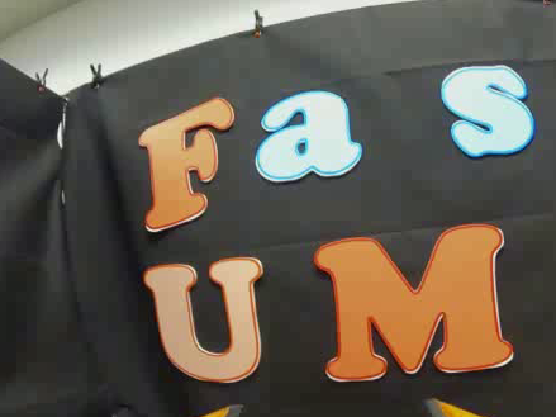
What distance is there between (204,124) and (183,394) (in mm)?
804

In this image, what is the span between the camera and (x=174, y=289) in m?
0.944

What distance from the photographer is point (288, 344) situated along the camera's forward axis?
31.34 inches

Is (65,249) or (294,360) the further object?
(65,249)

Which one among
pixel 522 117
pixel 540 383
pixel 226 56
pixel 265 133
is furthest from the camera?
pixel 226 56

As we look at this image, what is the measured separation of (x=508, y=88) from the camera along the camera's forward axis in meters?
0.764

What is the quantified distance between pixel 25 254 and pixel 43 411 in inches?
17.33

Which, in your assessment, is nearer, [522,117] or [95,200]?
[522,117]

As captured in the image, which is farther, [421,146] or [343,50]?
[343,50]

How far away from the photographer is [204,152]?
0.987 metres

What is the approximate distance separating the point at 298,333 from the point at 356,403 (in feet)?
0.672

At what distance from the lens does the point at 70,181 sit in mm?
1115

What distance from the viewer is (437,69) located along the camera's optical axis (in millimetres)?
839

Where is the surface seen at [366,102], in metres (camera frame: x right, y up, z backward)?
(0.195, 0.275, -0.872)

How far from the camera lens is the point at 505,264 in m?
0.667

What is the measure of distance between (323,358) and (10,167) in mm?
945

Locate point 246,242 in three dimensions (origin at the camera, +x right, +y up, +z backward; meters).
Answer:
(-0.070, -0.084, -0.883)

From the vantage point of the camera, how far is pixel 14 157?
0.933 m

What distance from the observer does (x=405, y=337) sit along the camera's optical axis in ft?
2.305

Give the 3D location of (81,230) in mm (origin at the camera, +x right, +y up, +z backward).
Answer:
(-567, -60, -1072)

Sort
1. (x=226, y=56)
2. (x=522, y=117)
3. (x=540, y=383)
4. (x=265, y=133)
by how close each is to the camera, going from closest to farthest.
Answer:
(x=540, y=383)
(x=522, y=117)
(x=265, y=133)
(x=226, y=56)

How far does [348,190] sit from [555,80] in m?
0.579

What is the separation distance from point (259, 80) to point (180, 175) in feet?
1.116
